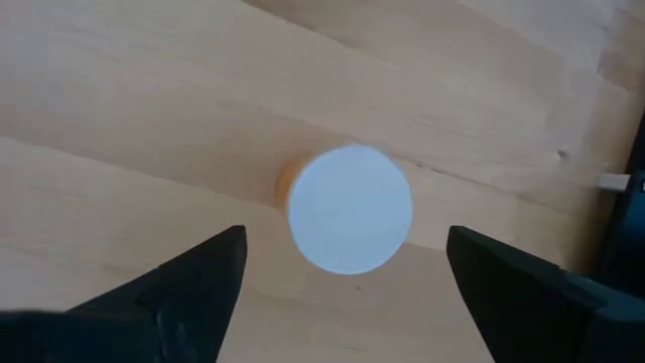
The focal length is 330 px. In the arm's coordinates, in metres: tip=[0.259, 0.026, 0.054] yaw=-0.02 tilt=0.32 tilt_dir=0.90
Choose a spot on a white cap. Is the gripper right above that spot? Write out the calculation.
White cap: pixel (351, 210)
Spot straight below the gripper: (349, 232)
Error right in the picture: about 0.001 m
Error up in the picture: about 0.008 m
Picture right, in the arm's axes = (cos(yaw), sin(yaw)) = (cos(-0.02), sin(-0.02)) = (1.000, -0.020)
Picture up, in the arm's axes = (-sin(yaw), cos(yaw)) = (0.020, 1.000)
Move = error right * picture right + error up * picture up = 0.001 * (1.000, -0.020) + 0.008 * (0.020, 1.000) = (0.001, 0.008) m
New position = tip + move = (0.259, 0.026) + (0.001, 0.008) = (0.260, 0.034) m
Distance to move = sqrt(0.001^2 + 0.008^2) = 0.008 m
Lined up (within 0.02 m)? 0.008 < 0.02, so yes
